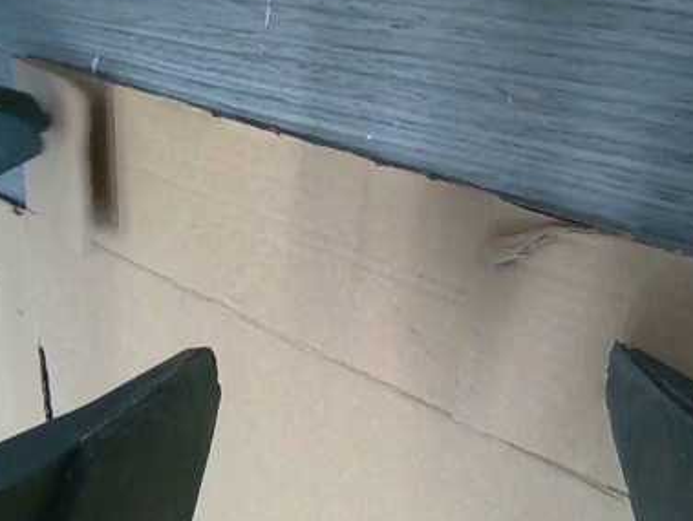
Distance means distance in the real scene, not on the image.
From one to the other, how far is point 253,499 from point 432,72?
0.161 m

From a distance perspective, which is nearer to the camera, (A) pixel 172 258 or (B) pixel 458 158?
(B) pixel 458 158

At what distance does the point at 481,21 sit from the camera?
5.89 inches

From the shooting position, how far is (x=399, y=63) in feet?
0.542

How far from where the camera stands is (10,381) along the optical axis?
1.132ft

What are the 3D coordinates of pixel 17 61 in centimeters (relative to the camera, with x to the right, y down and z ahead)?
(-11.5, -7.0, 26.5)

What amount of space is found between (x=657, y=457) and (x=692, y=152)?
57 millimetres

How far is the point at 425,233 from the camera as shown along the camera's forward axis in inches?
6.81

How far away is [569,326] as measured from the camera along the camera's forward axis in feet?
0.507

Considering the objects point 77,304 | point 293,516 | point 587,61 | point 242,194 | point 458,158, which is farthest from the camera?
point 77,304

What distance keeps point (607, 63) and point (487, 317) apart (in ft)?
0.208

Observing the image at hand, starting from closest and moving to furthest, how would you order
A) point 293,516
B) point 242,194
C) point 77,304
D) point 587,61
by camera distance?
point 587,61 → point 242,194 → point 293,516 → point 77,304

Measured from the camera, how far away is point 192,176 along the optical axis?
223mm

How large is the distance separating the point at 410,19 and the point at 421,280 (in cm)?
6.1

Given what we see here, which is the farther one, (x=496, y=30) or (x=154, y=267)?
(x=154, y=267)

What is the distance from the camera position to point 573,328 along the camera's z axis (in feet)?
0.505

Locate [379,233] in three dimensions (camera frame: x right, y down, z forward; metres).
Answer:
(0.009, -0.007, 0.182)

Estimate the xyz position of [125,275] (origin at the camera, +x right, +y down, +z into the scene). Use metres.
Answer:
(-0.077, 0.005, 0.260)

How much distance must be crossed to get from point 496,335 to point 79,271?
175 millimetres

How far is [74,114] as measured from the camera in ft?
0.805

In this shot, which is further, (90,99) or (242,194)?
(90,99)

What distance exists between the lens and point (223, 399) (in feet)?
0.797

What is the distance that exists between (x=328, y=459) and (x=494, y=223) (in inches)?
3.86
